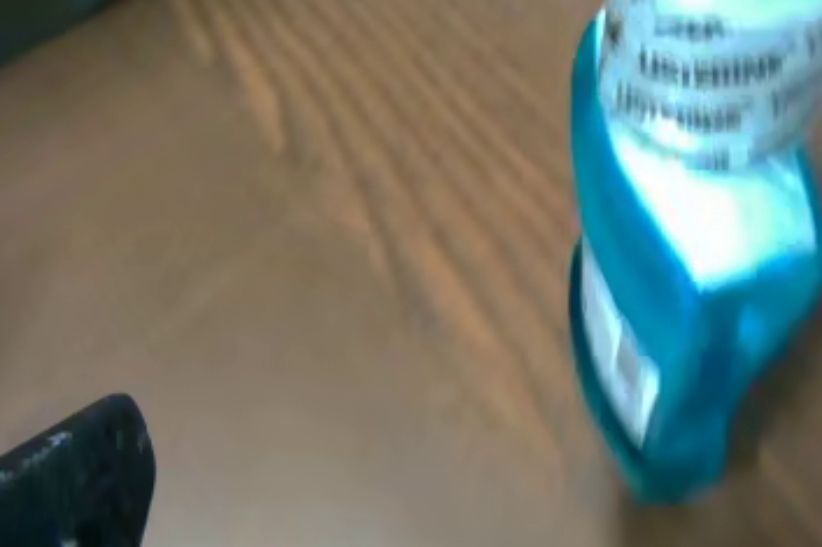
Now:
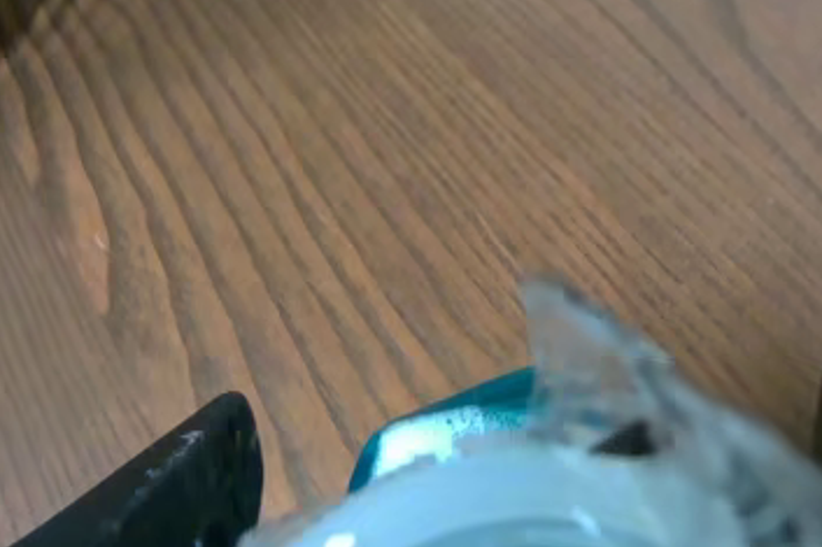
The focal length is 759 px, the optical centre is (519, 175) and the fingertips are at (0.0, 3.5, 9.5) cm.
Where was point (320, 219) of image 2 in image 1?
[438, 74]
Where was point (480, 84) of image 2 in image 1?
out of view
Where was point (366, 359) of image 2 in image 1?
[485, 166]
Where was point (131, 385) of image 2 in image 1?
[313, 195]
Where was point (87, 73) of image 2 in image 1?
out of view
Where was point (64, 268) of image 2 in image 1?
[247, 118]
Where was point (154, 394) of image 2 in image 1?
[331, 200]
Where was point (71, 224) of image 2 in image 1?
[246, 87]
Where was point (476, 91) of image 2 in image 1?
out of view
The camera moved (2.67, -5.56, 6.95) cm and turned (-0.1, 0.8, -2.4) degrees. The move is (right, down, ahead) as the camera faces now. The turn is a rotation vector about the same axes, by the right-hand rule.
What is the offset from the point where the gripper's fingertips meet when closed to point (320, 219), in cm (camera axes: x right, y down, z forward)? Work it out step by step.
Match in image 1: (438, 74)
Lens distortion: small
Corrected for the turn = (438, 74) rotated by (0.1, -0.8, 2.4) degrees = (432, 69)
Parallax in y = 69 − 219 = -150 px
Pixels from centre = 69 − 175 = -106 px
Depth = (focal length × move down − pixels from centre × move ahead) ÷ parallax = (759 × (-5.56) − (-106) × 6.95) ÷ (-150) = (-4220.04 − (-736.7)) ÷ (-150) = -3483.34 ÷ (-150) = 23.2 cm
Right of the camera = (x − centre x) × depth ÷ focal length = (320 − 519) × 23.2 ÷ 759 = -6.1 cm
Down from the camera = (y − centre y) × depth ÷ focal length = (219 − 175) × 23.2 ÷ 759 = 1.3 cm
Offset = (right, down, depth) − fingertips = (-6.1, 1.3, 23.2) − (0.0, 3.5, 9.5) = (-6.1, -2.2, 13.7) cm
Between the fingers? no
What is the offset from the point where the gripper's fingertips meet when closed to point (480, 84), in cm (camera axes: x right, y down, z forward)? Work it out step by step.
Match in image 1: out of view, so can't triangulate
Estimated depth ≈ 26.3 cm
Right of the camera = (x − centre x) × depth ÷ focal length = (480 − 519) × 26.3 ÷ 759 = -1.4 cm
Down from the camera = (y − centre y) × depth ÷ focal length = (84 − 175) × 26.3 ÷ 759 = -3.2 cm
Offset = (right, down, depth) − fingertips = (-1.4, -3.2, 26.3) − (0.0, 3.5, 9.5) = (-1.4, -6.7, 16.8) cm
Between the fingers? no
